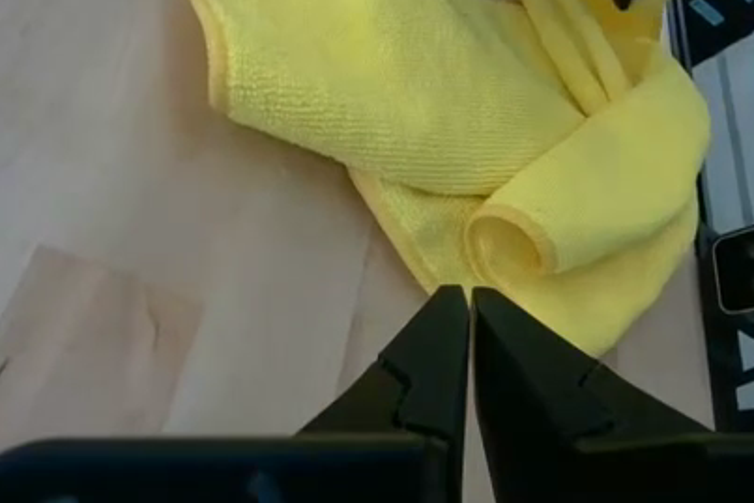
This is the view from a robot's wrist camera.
Left or right of the claw is the yellow towel near x=506, y=113? right
how far up or down should you move the gripper, in its own frame, to line up on the yellow towel near x=506, y=113? Measure in cm. 0.9 centimeters up
How far forward, along the gripper's axis, is the yellow towel near x=506, y=113 from the tips of the jaws? Measure in cm. 13.4 centimeters
